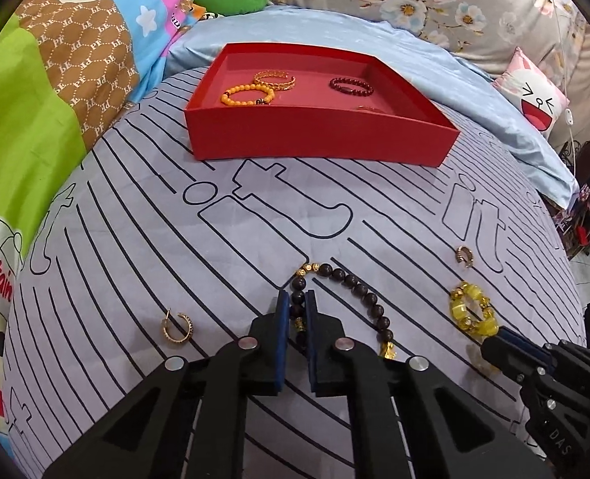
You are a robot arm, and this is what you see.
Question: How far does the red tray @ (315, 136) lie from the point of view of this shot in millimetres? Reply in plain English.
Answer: It's roughly 174 mm from the lens.

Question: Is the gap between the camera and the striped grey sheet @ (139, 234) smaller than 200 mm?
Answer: Yep

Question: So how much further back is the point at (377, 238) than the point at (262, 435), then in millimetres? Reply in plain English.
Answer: Estimated 68 mm.

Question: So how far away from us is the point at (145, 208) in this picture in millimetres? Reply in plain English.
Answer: Estimated at 150 mm.

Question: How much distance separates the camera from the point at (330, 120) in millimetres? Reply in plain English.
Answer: 161 mm, roughly.

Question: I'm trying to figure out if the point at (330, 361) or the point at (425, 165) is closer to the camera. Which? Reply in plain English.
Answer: The point at (330, 361) is closer.

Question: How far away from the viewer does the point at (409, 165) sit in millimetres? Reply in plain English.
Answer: About 207 mm.

